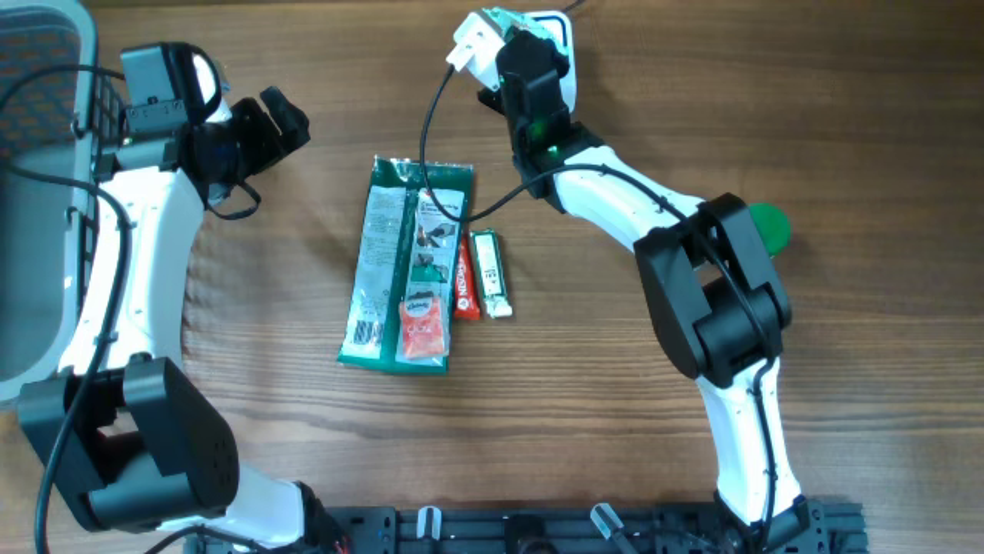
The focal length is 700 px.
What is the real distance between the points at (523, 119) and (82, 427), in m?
0.49
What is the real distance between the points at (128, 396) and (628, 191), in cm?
42.0
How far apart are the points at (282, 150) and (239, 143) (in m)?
0.04
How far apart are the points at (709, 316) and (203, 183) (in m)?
0.43
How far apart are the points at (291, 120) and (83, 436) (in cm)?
38.6
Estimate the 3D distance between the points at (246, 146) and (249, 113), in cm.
3.8
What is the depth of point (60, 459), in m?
0.43
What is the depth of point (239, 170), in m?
0.70
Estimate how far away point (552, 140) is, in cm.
76.0
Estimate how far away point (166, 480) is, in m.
0.45
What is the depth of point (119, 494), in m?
0.45
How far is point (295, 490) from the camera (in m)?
0.69
